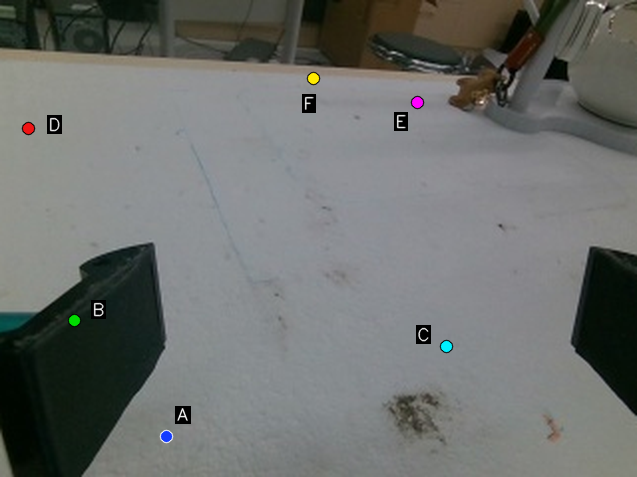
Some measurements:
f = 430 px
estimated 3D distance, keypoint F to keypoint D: 24.9 centimetres.
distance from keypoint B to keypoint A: 9.2 centimetres.
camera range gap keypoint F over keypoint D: 16.2 centimetres.
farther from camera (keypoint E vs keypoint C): Keypoint E.
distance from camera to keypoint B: 6.0 centimetres.
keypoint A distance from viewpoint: 13.6 centimetres.
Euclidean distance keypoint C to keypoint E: 29.9 centimetres.
